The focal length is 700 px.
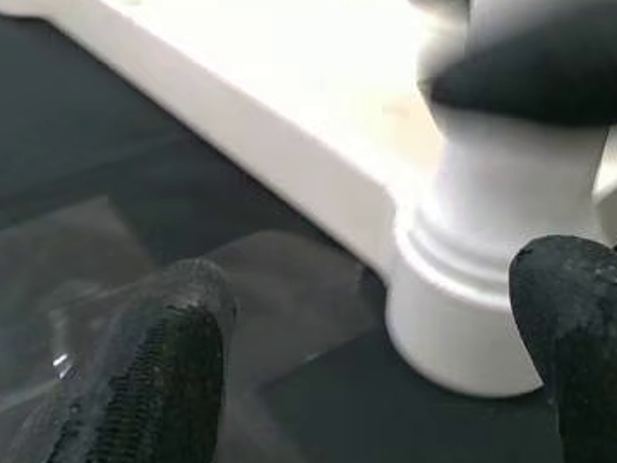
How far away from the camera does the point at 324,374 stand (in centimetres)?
19.5

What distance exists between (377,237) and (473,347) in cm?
5.2

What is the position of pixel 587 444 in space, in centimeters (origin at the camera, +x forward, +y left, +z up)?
(7.7, -3.1, -2.4)

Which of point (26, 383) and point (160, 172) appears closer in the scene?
point (26, 383)

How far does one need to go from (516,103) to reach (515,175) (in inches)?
1.42

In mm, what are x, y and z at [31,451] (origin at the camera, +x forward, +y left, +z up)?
(66, 25, -20)

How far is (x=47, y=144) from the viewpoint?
11.18 inches

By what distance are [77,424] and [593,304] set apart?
0.183 feet

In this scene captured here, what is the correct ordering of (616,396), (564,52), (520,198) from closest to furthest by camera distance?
1. (616,396)
2. (564,52)
3. (520,198)

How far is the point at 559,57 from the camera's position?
0.376 feet

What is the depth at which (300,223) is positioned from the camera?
9.76 inches

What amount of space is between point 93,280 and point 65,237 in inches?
0.98

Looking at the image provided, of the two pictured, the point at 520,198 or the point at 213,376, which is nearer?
the point at 213,376

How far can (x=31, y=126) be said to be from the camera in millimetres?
296

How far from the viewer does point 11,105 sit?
30.8cm

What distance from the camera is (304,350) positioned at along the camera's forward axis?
20.2cm

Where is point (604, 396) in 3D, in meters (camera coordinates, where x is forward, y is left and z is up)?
(0.073, -0.031, -0.017)

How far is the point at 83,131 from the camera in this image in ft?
0.958

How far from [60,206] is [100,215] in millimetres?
16

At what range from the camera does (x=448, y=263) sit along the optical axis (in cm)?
17.4

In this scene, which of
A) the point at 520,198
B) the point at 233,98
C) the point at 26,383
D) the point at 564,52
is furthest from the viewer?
the point at 233,98

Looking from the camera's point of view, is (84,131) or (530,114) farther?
(84,131)

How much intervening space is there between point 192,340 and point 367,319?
13.4 centimetres
